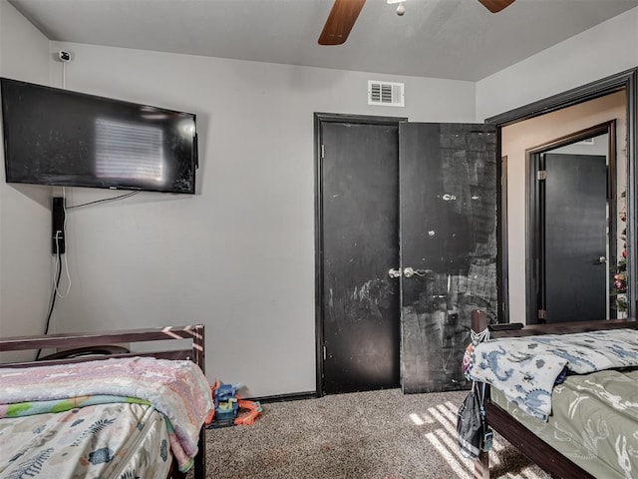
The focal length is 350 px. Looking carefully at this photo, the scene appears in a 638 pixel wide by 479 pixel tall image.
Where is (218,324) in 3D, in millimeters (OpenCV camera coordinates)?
(-710, 604, 2447)

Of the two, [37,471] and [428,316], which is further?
[428,316]

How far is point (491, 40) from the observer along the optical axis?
2238 millimetres

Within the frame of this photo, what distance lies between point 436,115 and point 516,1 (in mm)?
1011

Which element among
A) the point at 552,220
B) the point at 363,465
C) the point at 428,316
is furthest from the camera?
the point at 552,220

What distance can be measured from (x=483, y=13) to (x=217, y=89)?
5.68ft

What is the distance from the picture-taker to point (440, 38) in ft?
7.20

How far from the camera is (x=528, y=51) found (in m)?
2.37

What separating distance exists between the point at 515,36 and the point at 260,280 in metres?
2.33

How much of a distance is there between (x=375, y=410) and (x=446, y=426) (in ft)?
1.51

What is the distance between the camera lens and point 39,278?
6.70 feet

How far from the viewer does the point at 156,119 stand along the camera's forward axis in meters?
2.19

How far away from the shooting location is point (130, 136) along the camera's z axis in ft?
6.96

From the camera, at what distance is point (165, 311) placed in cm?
237

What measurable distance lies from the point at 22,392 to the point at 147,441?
0.45 meters

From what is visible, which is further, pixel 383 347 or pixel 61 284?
pixel 383 347

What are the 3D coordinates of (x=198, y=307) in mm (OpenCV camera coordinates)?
(-841, 478, 2416)

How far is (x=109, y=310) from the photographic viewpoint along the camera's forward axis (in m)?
2.26

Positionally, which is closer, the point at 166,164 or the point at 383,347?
the point at 166,164

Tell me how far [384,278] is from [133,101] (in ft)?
7.15

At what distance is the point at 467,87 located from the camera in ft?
9.43

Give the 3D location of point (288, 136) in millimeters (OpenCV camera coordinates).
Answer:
(-226, -767, 2564)

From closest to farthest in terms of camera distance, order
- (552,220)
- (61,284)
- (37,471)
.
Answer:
(37,471)
(61,284)
(552,220)
